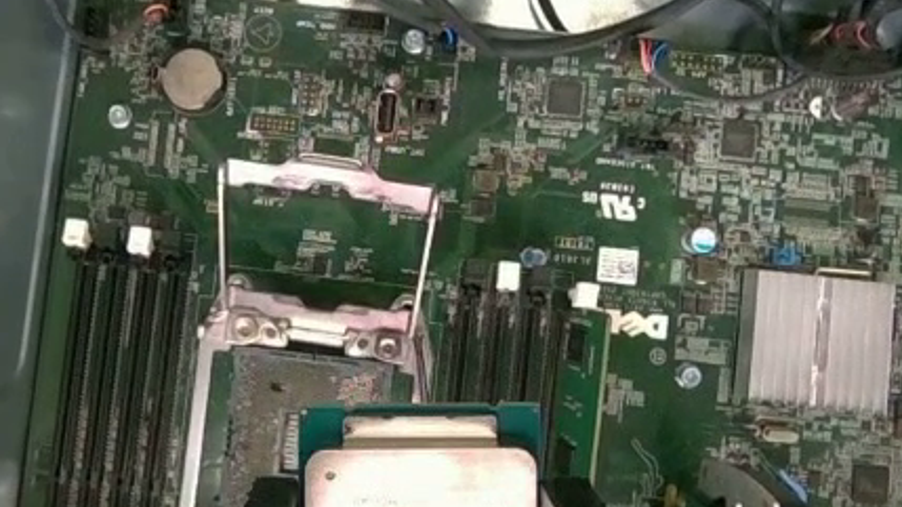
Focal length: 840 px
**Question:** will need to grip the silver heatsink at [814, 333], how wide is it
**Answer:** Approx. 0.047 metres.

